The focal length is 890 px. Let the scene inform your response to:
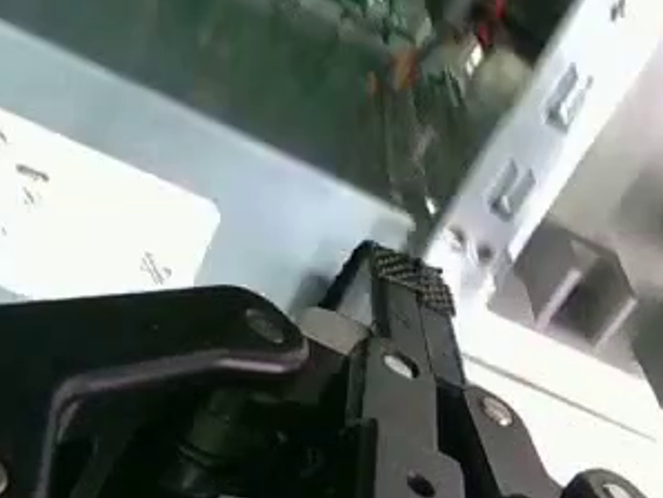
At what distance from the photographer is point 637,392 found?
41.4 cm

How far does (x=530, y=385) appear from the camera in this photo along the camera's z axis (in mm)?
417

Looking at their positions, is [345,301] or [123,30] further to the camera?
[123,30]

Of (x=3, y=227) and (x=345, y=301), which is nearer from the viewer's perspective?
(x=345, y=301)

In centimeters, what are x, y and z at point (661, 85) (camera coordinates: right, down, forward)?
(12.7, -6.2, 34.7)

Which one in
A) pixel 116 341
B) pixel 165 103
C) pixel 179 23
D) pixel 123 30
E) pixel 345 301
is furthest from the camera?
pixel 179 23

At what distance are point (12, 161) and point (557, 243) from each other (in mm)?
226

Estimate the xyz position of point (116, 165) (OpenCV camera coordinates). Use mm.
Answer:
(-49, -19, 205)

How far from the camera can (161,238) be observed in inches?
8.35

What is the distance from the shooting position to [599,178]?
0.364 m

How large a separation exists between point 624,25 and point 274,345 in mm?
103

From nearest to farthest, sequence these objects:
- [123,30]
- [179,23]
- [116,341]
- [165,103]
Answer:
[116,341] → [165,103] → [123,30] → [179,23]

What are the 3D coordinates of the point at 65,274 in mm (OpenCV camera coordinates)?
(-65, 6, 217)

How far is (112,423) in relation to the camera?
9.2 centimetres

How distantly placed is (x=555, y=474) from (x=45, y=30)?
1.102 ft

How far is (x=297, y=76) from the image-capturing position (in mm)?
259

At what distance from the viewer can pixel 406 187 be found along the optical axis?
8.65 inches

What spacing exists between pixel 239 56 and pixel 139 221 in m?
0.064

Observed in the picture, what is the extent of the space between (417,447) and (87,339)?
1.48 inches

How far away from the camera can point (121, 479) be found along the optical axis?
10.1 centimetres

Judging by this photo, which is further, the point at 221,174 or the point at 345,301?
the point at 221,174

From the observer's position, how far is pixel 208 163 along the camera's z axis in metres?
0.204

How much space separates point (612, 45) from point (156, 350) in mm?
117
